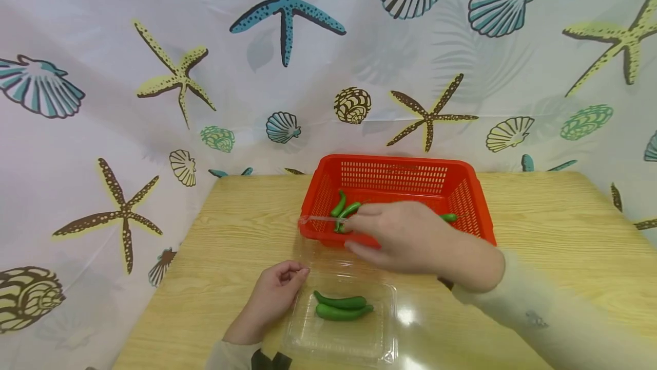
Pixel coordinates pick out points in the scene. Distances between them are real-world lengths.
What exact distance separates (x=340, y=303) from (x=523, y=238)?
41.1 cm

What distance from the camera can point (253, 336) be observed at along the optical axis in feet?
1.252

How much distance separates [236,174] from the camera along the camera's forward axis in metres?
0.763

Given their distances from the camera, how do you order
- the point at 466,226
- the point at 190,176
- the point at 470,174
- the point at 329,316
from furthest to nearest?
the point at 190,176 > the point at 470,174 > the point at 466,226 > the point at 329,316

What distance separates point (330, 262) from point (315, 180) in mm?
196

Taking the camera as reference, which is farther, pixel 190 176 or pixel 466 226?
pixel 190 176

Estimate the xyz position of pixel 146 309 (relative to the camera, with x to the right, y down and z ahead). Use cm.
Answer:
(-35.1, 27.0, 50.1)

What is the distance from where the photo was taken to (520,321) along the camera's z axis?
0.248 m

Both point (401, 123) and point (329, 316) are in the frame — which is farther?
point (401, 123)

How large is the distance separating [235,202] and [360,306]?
0.419 metres

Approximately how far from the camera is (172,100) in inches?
19.91

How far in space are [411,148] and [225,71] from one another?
467mm

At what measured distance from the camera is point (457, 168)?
578mm

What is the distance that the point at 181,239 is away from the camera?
1.999 feet

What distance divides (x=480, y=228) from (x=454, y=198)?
136mm

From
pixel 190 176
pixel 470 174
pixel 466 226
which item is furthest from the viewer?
pixel 190 176

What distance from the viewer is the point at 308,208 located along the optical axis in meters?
0.522

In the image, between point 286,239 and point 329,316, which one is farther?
point 286,239

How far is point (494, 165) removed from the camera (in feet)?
2.185

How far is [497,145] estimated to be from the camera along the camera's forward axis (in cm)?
62.5

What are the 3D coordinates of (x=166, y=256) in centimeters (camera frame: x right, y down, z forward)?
(-34.7, 17.4, 55.8)

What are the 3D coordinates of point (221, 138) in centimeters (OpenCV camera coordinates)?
(-27.1, -13.1, 66.0)

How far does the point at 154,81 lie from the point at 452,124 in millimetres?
612
